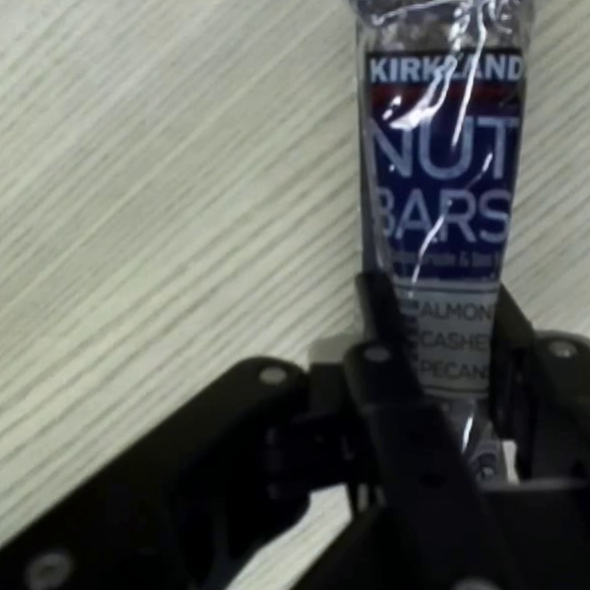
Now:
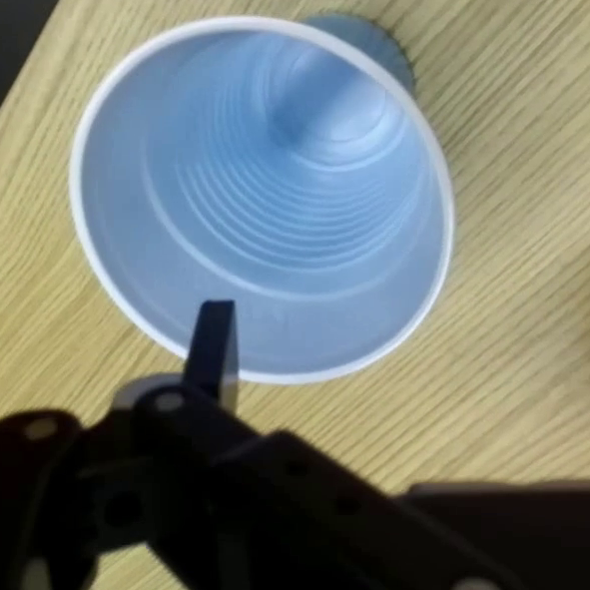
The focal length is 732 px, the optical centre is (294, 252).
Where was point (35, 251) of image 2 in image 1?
out of view
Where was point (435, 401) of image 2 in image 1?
out of view
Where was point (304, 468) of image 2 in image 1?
on the gripper
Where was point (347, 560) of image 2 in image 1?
on the gripper
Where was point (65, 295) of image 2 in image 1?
out of view
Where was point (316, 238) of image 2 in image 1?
out of view
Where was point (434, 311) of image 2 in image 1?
out of view
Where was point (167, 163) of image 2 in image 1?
out of view
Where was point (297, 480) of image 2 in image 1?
on the gripper
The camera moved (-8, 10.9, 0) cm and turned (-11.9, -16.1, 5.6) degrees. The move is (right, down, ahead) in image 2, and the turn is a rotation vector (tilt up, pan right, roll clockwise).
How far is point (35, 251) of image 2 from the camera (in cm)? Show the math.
Match in image 1: out of view, so can't triangulate
Estimated depth ≈ 34.5 cm
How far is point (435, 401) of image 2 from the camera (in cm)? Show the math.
Match in image 1: out of view, so can't triangulate
Estimated depth ≈ 31.8 cm
